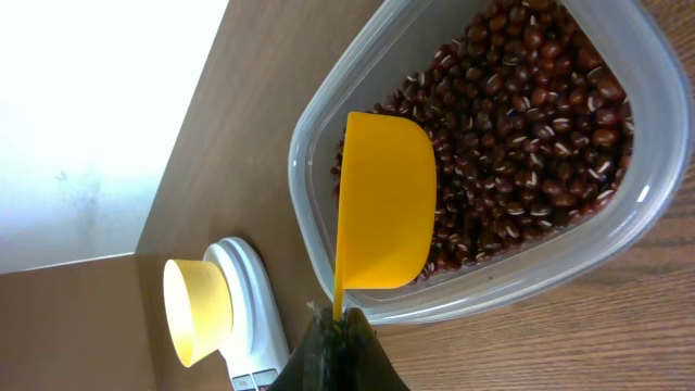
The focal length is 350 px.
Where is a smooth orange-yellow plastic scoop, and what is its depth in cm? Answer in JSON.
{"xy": [387, 201], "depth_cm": 10.0}
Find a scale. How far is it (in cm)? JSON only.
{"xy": [254, 351], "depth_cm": 38.3}
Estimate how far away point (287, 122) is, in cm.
35.0
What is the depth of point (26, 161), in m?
0.59
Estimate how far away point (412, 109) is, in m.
0.17
